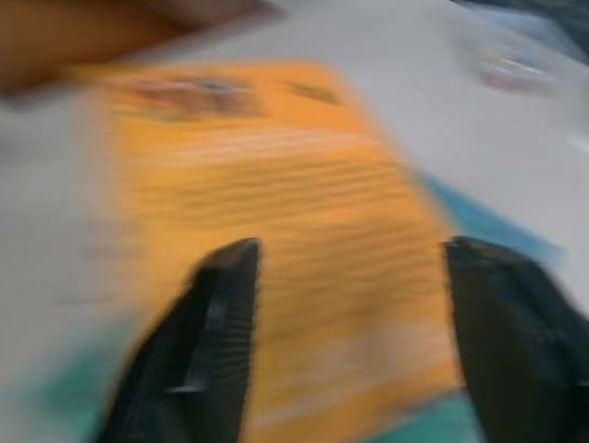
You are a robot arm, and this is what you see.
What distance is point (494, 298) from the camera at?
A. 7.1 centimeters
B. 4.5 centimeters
A
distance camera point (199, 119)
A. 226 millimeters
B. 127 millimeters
A
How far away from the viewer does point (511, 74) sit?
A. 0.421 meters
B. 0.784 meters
A
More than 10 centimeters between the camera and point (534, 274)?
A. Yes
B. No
B
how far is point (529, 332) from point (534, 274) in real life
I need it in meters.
0.014 meters
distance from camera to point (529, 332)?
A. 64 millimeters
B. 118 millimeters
A
